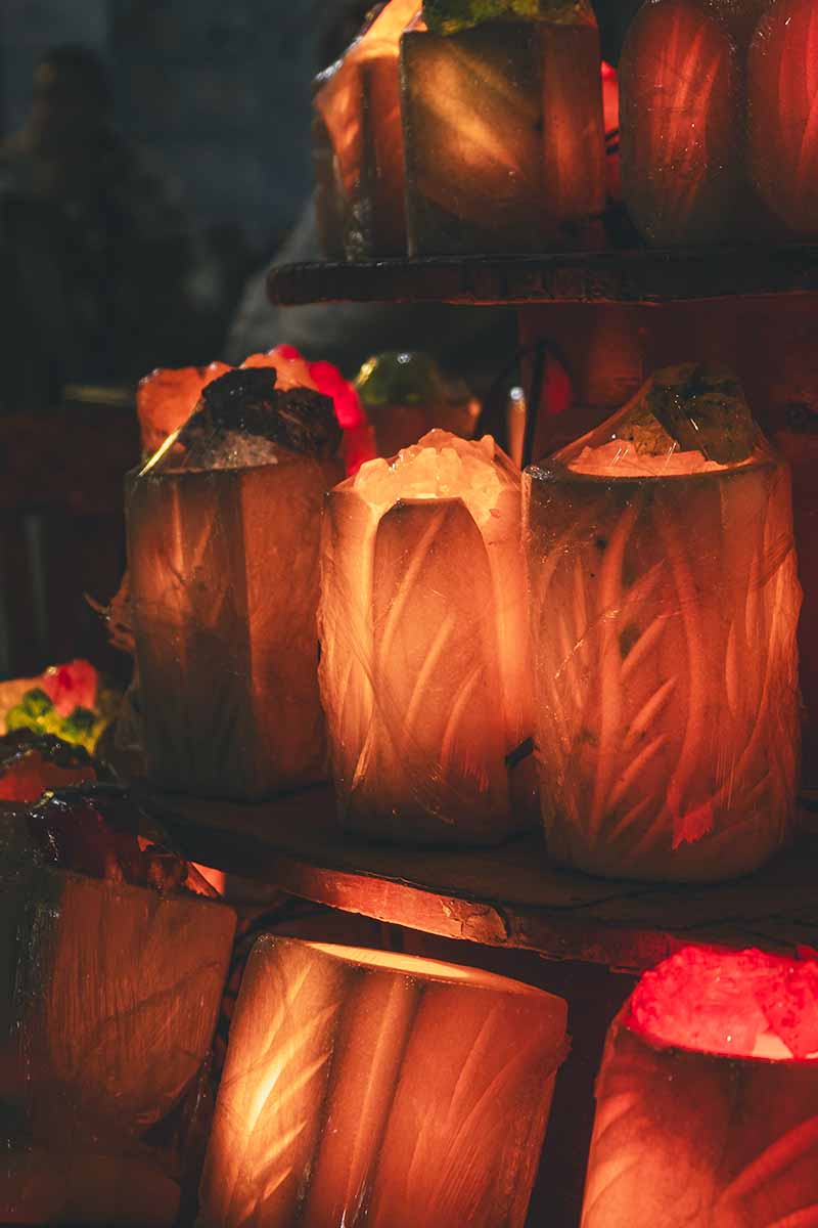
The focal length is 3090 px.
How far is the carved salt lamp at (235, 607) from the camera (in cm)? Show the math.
Edge pixels: (243, 366), (216, 797)
True size ≈ 24.2 cm
Size in pixels = √((243 − 216)² + (797 − 366)²) = 432 px
Distance = focal length × true size ÷ size in pixels = 3090 × 24.2 ÷ 432 = 173.1 cm
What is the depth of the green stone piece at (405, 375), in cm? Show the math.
Edge pixels: (352, 381), (446, 379)
True size ≈ 6.1 cm
Size in pixels = √((446 − 352)² + (381 − 379)²) = 94 px
Distance = focal length × true size ÷ size in pixels = 3090 × 6.1 ÷ 94 = 200.5 cm
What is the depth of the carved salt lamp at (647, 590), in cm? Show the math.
Edge pixels: (669, 369), (669, 879)
True size ≈ 25.7 cm
Size in pixels = 879 − 369 = 510 px
Distance = focal length × true size ÷ size in pixels = 3090 × 25.7 ÷ 510 = 155.7 cm
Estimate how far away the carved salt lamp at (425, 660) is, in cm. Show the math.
Edge pixels: (433, 430), (448, 842)
True size ≈ 21.8 cm
Size in pixels = √((448 − 433)² + (842 − 430)²) = 412 px
Distance = focal length × true size ÷ size in pixels = 3090 × 21.8 ÷ 412 = 163.5 cm
